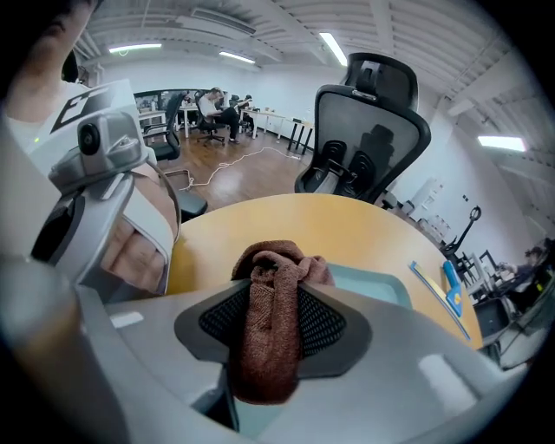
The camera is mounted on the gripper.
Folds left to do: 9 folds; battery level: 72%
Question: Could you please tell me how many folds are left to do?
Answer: There are 9 folds left to do.

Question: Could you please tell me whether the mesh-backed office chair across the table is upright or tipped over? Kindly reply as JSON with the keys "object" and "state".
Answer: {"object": "office chair", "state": "upright"}

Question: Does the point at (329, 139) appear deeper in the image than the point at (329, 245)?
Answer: Yes

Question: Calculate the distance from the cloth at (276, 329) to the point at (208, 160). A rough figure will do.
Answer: Close to 242 cm.

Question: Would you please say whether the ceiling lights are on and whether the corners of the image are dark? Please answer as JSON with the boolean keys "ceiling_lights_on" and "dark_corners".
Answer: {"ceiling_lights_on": true, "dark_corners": true}

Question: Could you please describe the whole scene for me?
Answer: This is a wide-angle view of an office or workshop with white walls and a wooden floor, where people are at desks in the background. In the foreground, a gripper is at a rounded yellowish table, with a brown cloth between its dark jaws and a pale green tray beyond. A hand is on a grey device at the left, and a blue-handled tool lies on the right side of the table.

